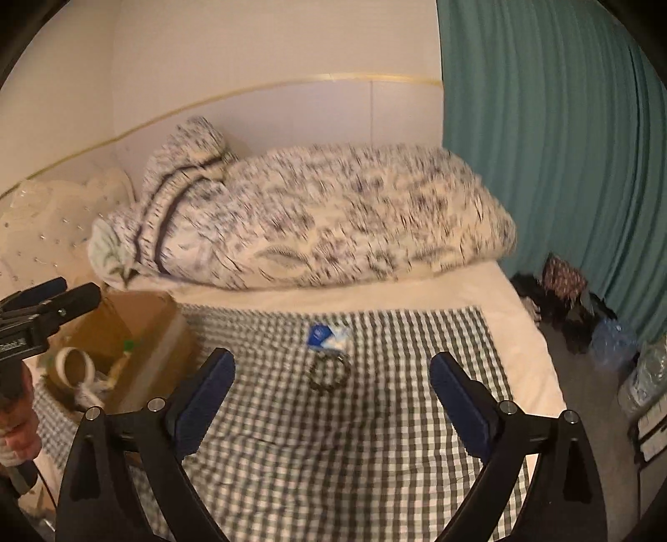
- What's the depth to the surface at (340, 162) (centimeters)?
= 72.3
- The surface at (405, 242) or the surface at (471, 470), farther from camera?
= surface at (405, 242)
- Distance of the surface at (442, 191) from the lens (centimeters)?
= 62.3
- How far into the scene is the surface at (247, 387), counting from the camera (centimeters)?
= 39.6
